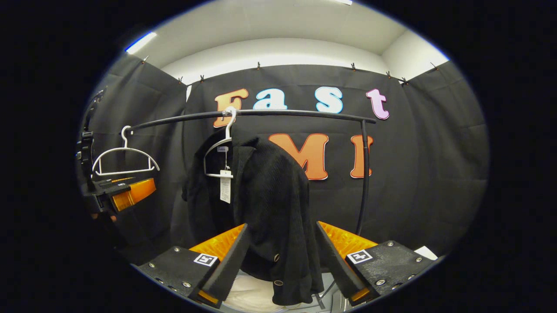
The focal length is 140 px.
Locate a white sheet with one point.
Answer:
(426, 252)

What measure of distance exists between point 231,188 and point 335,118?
1.240 feet

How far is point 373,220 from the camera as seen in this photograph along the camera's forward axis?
31.91 inches

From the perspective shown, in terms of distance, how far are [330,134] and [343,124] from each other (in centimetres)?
13.6

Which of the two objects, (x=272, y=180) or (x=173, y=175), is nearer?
(x=272, y=180)

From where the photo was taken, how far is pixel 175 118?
296 millimetres

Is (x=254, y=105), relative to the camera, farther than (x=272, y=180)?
Yes

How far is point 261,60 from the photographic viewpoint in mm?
1005

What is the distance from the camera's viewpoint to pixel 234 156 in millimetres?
232

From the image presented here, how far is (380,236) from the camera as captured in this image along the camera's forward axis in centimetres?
78.5

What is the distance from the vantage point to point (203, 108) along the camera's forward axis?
96.4 centimetres

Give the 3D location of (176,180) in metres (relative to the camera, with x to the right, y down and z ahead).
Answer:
(-0.854, 0.191, 0.904)

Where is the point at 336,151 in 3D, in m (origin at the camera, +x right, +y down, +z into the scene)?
(0.377, -0.066, 0.856)

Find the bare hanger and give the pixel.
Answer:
(124,158)

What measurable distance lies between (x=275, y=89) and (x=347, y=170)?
85.2 centimetres

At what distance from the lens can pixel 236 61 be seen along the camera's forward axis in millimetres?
1009

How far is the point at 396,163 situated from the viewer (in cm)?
77.7

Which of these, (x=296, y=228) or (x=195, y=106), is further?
(x=195, y=106)

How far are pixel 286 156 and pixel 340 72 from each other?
3.807ft
